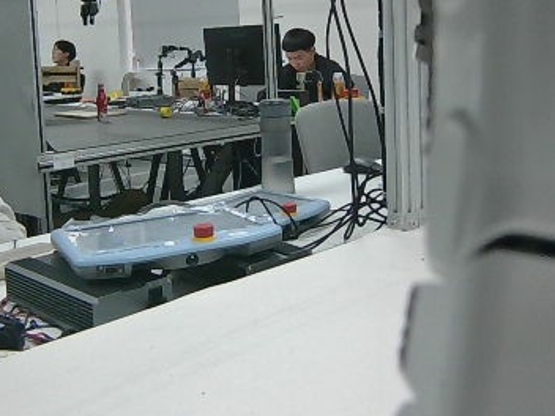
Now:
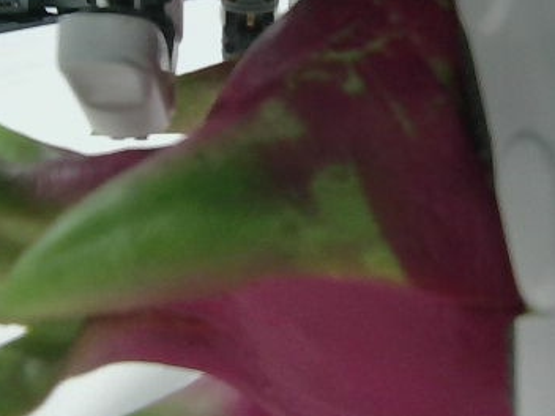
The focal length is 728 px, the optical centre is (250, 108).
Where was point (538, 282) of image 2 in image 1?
out of view
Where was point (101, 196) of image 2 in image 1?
out of view
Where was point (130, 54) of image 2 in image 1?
out of view
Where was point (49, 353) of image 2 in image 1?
out of view
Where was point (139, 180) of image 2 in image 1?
out of view
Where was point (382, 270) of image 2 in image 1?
out of view
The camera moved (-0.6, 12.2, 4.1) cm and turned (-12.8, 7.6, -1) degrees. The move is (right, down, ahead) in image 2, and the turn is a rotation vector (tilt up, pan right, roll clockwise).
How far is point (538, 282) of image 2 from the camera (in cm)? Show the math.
In image 1: out of view, so can't triangulate
Estimated depth ≈ 7.0 cm
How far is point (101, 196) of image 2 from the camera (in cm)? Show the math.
In image 1: out of view, so can't triangulate
Estimated depth ≈ 10.1 cm
